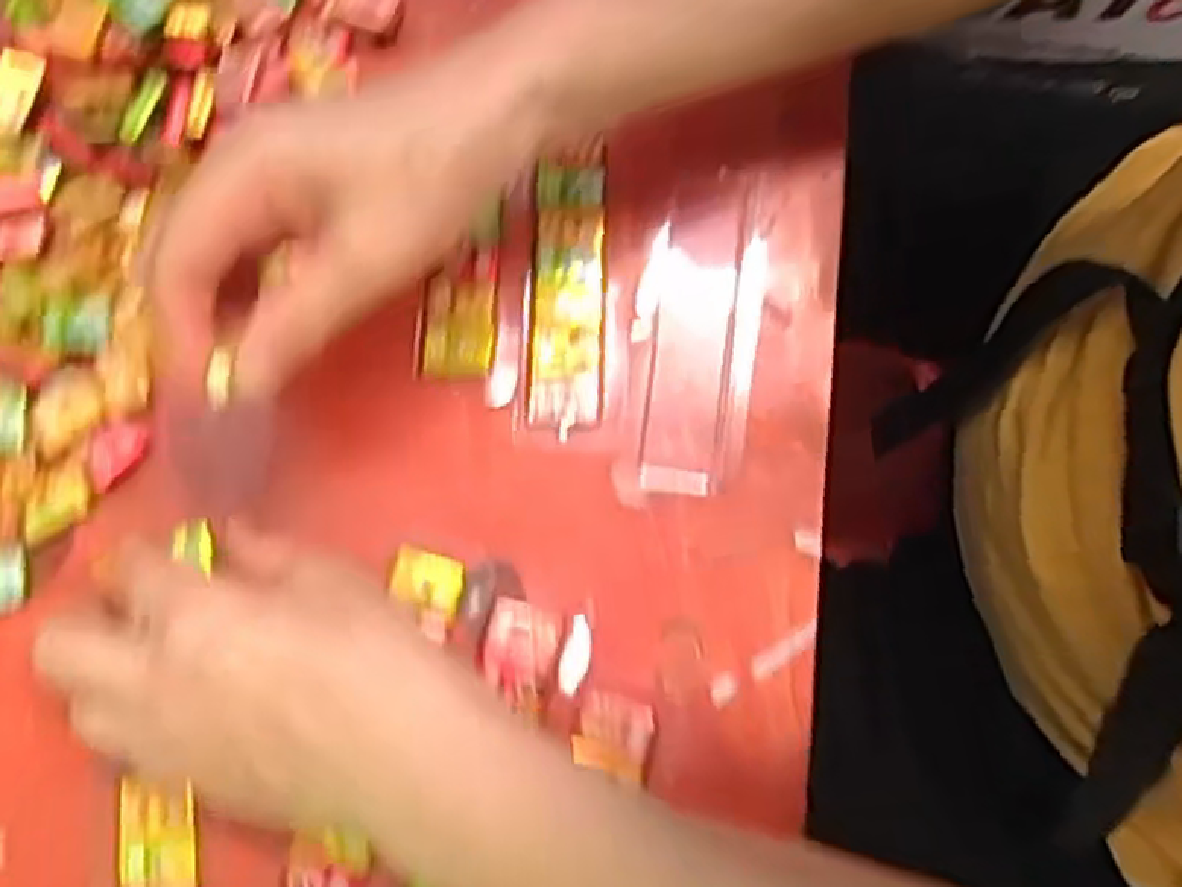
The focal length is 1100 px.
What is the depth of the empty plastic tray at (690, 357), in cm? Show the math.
Endpoints: (715, 187), (671, 498)
Physical span: about 12.3 cm
Span in pixels = sqrt((715 - 671)^2 + (498 - 187)^2) = 314 px
Distance = focal length * physical span / span in pixels = 1100 * 12.3 / 314 = 43.1 cm
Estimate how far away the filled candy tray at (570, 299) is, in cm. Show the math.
Endpoints: (572, 162), (562, 442)
Physical span: about 11.0 cm
Span in pixels = sqrt((572 - 562)^2 + (442 - 162)^2) = 280 px
Distance = focal length * physical span / span in pixels = 1100 * 11.0 / 280 = 43.2 cm
